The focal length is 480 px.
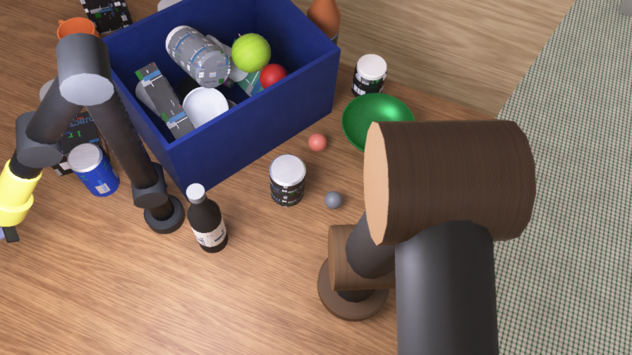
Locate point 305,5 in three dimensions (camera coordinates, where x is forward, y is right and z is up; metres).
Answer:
(1.525, -0.032, 0.547)

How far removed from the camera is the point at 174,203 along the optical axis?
0.997 meters

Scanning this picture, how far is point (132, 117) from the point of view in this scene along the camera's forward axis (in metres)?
1.013

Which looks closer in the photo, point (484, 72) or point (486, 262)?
point (486, 262)

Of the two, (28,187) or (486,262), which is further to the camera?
(28,187)

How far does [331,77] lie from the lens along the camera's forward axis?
1034mm

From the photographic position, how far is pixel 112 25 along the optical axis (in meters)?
1.229

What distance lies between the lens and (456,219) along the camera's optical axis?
15.06 inches

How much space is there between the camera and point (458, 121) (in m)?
0.414

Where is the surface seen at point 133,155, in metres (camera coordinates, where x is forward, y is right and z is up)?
(0.751, -0.285, 0.035)

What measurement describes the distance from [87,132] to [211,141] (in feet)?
1.004

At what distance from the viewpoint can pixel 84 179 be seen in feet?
3.129

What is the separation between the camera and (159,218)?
0.963 meters

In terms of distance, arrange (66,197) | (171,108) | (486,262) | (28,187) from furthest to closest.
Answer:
1. (66,197)
2. (171,108)
3. (28,187)
4. (486,262)

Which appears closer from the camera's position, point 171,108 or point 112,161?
point 171,108

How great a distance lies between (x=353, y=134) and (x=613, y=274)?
4.444 feet

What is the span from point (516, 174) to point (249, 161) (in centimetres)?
76.6

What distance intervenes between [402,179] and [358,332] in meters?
0.637

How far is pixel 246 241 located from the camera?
3.297 ft

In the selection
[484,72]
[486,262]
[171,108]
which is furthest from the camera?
[484,72]

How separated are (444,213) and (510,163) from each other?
65 mm

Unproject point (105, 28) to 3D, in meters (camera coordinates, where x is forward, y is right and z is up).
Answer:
(1.228, -0.538, 0.381)

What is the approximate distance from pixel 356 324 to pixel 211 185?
423mm
